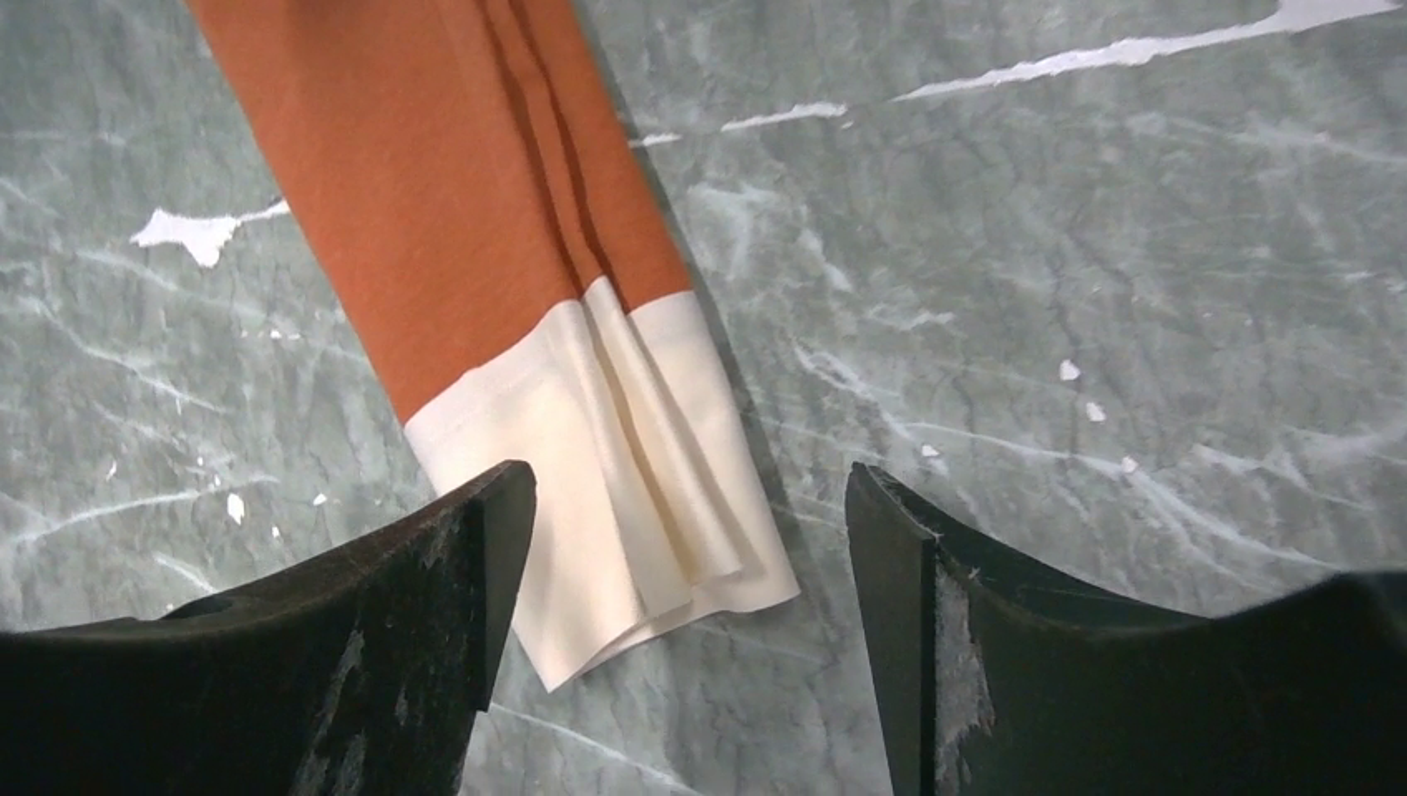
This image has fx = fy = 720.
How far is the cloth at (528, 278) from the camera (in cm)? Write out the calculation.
Actual span ≈ 8.3 cm
Edges: (371, 357), (659, 214)
Apparent span = √((659 - 371)² + (357 - 214)²) = 322 px
Depth = focal length · actual span / apparent span = 720 · 8.3 / 322 = 18.6 cm
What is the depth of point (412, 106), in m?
0.18
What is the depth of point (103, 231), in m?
0.22
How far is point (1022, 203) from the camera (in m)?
0.16
